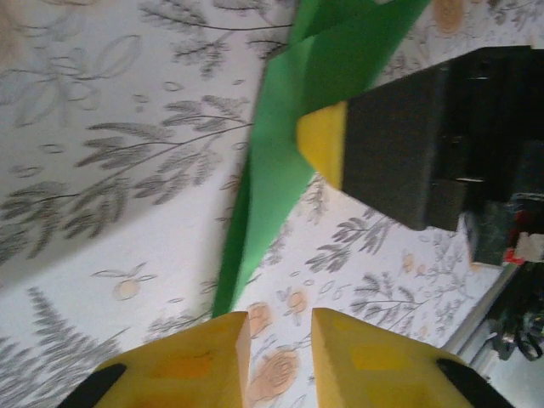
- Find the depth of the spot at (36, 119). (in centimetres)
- 10.7 cm.
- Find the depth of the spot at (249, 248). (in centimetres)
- 15.4 cm.
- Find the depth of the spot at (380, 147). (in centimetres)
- 12.2 cm.
